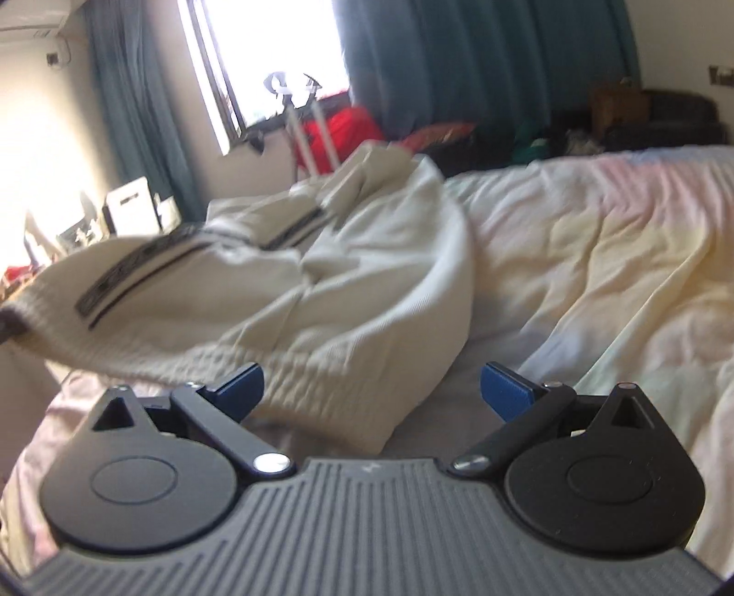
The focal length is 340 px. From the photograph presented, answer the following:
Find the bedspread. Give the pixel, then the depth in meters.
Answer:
[596, 252], 0.359 meters

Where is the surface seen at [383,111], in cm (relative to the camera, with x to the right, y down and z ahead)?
(4.6, -81.7, 146.0)

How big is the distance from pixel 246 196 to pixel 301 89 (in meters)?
0.862

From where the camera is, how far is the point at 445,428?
22.6cm

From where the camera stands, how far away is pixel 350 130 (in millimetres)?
1292

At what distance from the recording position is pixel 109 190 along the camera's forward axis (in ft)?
5.204

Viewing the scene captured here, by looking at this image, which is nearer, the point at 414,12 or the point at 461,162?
the point at 461,162

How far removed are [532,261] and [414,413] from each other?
9.62 inches

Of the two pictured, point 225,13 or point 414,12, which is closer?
point 414,12

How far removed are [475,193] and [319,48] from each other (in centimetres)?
147.9

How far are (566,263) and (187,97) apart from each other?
6.808ft

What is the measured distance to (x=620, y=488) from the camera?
0.041m

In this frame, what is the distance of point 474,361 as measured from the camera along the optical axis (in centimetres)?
26.6

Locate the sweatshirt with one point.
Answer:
(358, 274)

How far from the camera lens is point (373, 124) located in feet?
4.223

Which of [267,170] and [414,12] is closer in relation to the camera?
[414,12]

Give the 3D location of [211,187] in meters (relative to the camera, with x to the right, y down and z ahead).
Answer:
(-0.967, -0.584, 1.816)

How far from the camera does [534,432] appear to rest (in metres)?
0.066

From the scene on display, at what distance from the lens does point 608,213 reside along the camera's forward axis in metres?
0.421
